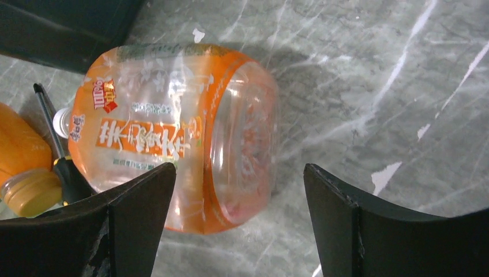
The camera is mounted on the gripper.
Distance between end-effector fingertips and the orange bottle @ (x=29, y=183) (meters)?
The orange bottle @ (x=29, y=183) is 0.200m away.
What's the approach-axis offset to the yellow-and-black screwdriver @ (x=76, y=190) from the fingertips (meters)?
Something like 0.024m.
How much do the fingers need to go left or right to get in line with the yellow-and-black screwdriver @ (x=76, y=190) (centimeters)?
Estimate: 14.8cm to the left.
